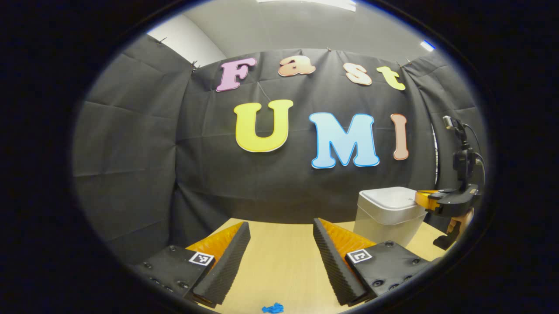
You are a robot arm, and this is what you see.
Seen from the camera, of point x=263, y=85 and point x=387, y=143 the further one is point x=263, y=85.
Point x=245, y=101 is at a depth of 64.6 cm.
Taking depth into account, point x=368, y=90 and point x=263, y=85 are 56.6 cm apart.
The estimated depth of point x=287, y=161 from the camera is 60.4 cm.
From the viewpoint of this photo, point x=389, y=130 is 52.3 cm away.
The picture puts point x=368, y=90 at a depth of 53.5 cm.
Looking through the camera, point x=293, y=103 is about 59.8 cm away.
